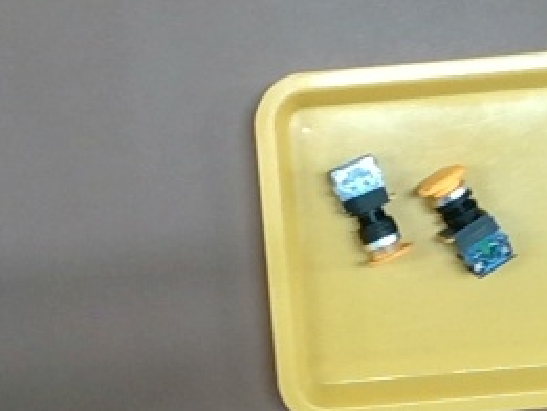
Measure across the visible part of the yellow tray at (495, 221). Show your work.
Actual span ≈ 26.1 cm
Edges: (481, 60), (511, 407)
Span in the image = sqrt((511 - 481)^2 + (407 - 60)^2) = 348 px
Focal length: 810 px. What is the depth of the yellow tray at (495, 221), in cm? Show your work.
Depth = focal length * actual span / span in the image = 810 * 26.1 / 348 = 60.8 cm
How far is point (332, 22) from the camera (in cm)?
60.0
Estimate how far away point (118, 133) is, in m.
0.61
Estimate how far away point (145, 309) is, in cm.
63.5
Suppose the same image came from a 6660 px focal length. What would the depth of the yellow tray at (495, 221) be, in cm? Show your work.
Depth = focal length * actual span / span in the image = 6660 * 26.1 / 348 = 499.5 cm
